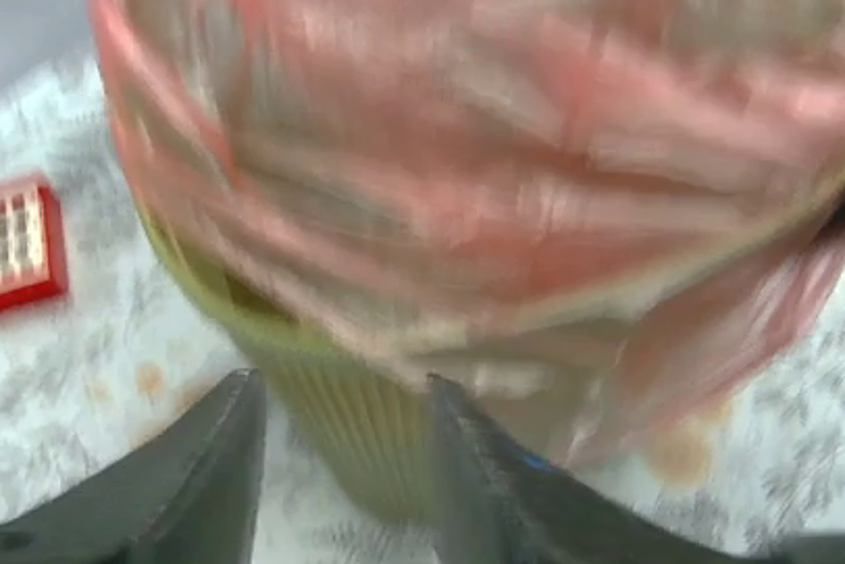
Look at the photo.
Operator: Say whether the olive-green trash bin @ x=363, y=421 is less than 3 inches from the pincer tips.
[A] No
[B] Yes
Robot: A
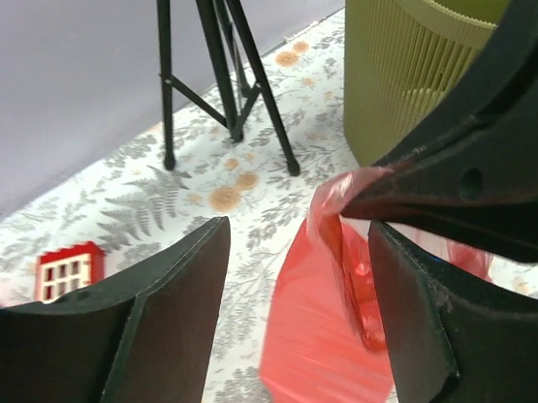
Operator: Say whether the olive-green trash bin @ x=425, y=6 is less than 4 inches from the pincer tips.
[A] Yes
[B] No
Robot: B
